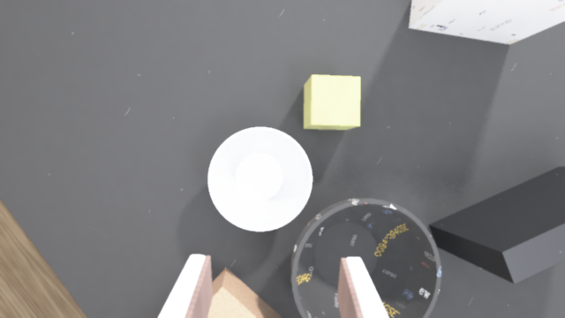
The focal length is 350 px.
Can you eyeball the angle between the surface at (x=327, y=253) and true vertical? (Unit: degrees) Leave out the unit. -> 90
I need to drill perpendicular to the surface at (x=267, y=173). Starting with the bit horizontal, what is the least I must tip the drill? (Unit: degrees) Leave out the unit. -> 90
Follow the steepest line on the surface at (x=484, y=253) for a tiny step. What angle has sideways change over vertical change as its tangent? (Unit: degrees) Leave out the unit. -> 0
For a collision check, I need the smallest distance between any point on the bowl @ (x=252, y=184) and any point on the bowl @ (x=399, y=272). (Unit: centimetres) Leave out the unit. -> 1.4
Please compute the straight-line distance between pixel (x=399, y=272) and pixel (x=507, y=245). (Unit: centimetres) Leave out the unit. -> 12.5
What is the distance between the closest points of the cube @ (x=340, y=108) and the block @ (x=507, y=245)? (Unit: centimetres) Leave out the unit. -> 16.2
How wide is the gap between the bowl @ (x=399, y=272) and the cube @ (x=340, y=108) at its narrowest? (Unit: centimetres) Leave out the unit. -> 7.9
